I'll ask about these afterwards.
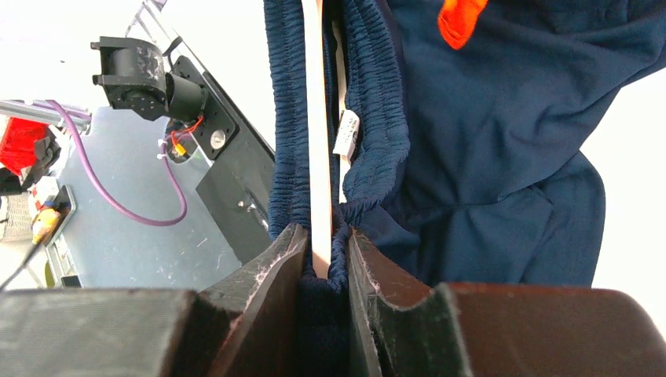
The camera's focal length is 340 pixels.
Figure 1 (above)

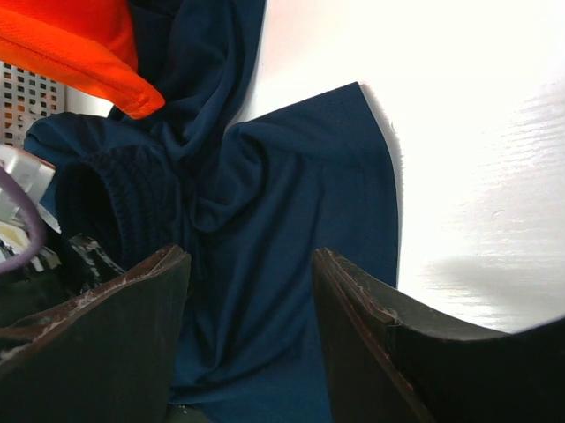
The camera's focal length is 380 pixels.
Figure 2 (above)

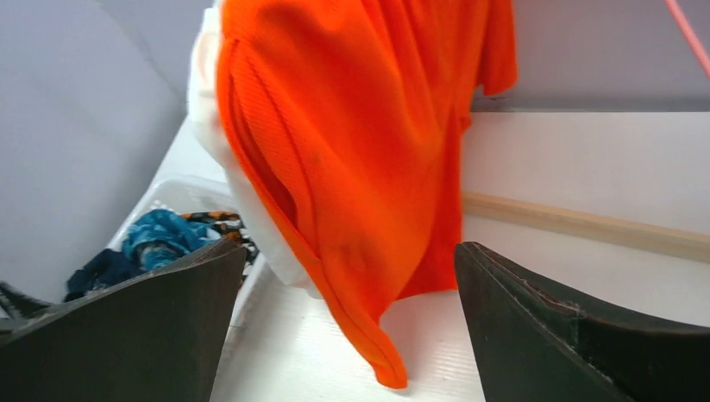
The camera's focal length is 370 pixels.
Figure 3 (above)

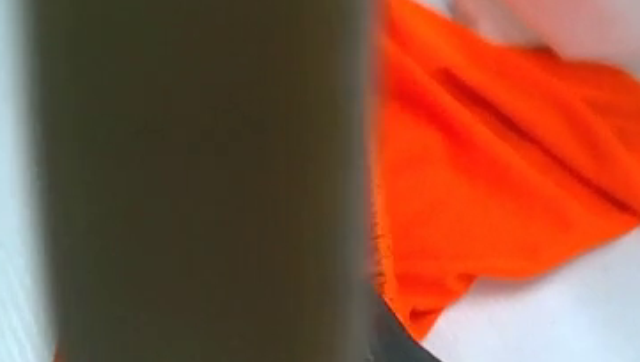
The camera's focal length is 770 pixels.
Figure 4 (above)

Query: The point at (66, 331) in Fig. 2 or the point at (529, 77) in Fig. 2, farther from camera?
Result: The point at (529, 77) in Fig. 2
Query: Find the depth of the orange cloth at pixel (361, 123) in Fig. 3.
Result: 22.6 cm
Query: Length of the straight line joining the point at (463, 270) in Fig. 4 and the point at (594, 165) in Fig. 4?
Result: 9.8 cm
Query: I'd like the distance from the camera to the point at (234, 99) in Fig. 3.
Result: 15.6 cm
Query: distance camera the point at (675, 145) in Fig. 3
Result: 54.1 cm
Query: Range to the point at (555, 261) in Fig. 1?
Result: 28.2 cm
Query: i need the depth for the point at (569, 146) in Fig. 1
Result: 27.7 cm
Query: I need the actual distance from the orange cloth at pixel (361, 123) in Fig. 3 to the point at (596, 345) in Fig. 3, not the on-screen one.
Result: 18.2 cm
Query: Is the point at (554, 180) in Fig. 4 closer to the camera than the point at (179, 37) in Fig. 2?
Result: No
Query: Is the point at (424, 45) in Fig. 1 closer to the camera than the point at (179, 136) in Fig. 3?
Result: Yes
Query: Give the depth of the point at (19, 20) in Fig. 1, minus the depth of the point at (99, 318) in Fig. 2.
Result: 49.0 cm
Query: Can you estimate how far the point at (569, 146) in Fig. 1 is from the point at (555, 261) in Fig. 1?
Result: 9.7 cm
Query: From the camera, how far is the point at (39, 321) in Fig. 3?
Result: 6.2 cm
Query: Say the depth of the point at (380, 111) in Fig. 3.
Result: 23.0 cm
